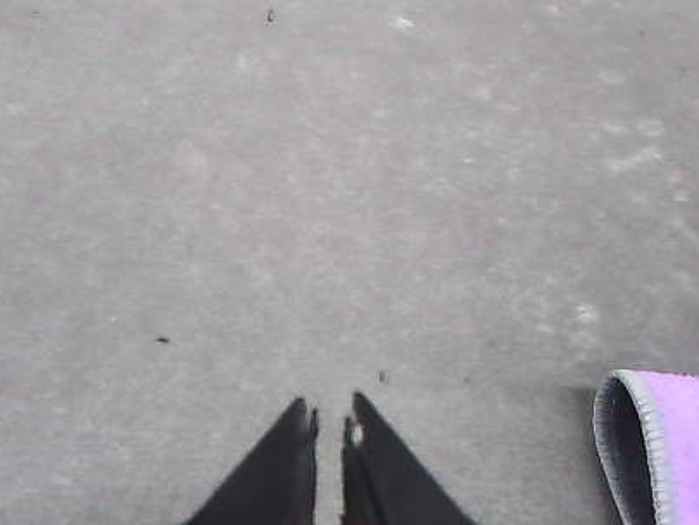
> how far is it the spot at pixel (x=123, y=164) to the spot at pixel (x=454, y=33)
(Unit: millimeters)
226
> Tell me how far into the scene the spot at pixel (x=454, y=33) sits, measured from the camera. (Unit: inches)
18.1
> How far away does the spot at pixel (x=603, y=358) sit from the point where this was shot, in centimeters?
28.1
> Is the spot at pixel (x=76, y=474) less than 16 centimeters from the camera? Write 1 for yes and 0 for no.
0
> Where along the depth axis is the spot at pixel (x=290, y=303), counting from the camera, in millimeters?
280
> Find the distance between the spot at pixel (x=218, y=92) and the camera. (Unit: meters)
0.380
